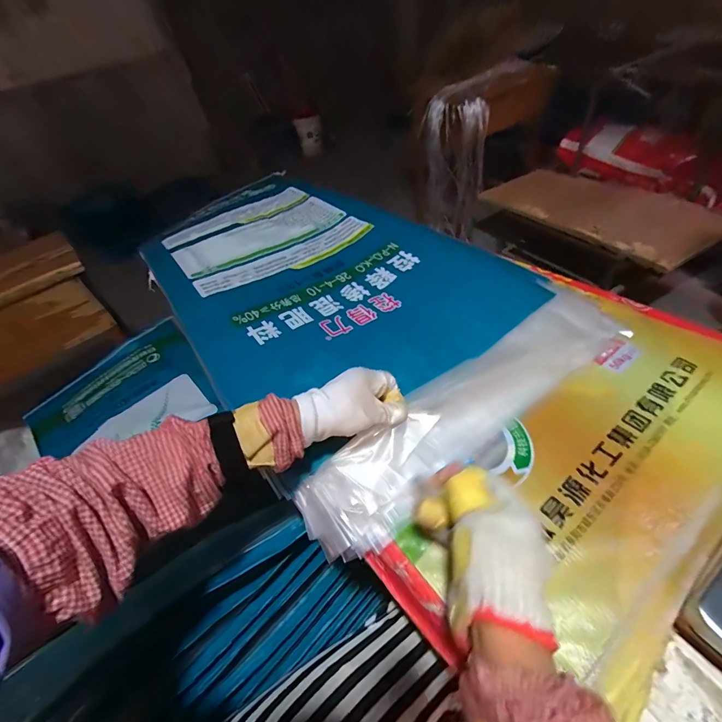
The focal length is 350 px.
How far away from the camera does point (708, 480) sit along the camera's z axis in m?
0.33

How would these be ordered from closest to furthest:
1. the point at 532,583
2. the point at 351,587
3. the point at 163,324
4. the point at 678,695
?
the point at 532,583 → the point at 678,695 → the point at 351,587 → the point at 163,324

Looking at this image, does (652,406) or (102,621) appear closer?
(102,621)

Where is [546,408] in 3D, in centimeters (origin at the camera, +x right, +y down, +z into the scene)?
(22.1, 5.6, 41.5)

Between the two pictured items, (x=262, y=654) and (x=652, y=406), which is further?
(x=262, y=654)

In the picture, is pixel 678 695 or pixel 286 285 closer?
pixel 678 695

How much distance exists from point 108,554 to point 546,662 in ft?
0.95

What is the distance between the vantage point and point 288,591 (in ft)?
1.58

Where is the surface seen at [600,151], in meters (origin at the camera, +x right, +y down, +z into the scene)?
(1.225, -1.071, 1.784)

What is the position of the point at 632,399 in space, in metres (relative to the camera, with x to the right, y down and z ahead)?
(0.318, 0.045, 0.409)

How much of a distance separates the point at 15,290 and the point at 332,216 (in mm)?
770

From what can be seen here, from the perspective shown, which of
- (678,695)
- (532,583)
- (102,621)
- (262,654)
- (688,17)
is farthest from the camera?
(688,17)

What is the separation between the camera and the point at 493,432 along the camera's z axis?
404 mm

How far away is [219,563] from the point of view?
407 millimetres

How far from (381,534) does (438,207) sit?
1.93 metres

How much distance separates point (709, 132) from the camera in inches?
58.64

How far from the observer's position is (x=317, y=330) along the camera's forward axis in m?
0.53

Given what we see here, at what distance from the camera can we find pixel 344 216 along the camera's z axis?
2.609 feet

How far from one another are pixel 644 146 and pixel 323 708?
7.736ft

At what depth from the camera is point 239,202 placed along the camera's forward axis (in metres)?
0.95

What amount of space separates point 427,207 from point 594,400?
1.82 meters

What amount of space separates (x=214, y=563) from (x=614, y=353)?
56.5cm

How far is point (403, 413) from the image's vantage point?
0.39 m
